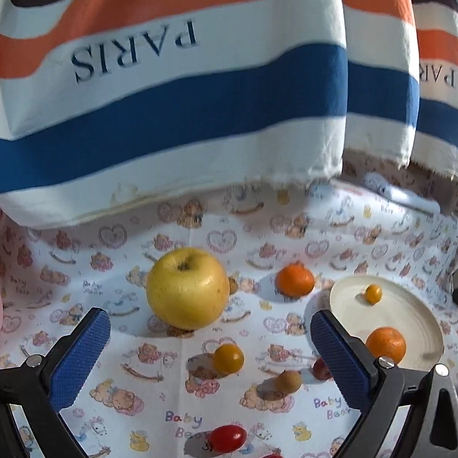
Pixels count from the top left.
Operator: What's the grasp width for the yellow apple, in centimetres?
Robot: 8.1 cm
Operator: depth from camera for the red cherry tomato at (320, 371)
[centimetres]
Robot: 18.1 cm
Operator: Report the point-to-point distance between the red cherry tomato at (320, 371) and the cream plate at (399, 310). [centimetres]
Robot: 20.4 cm
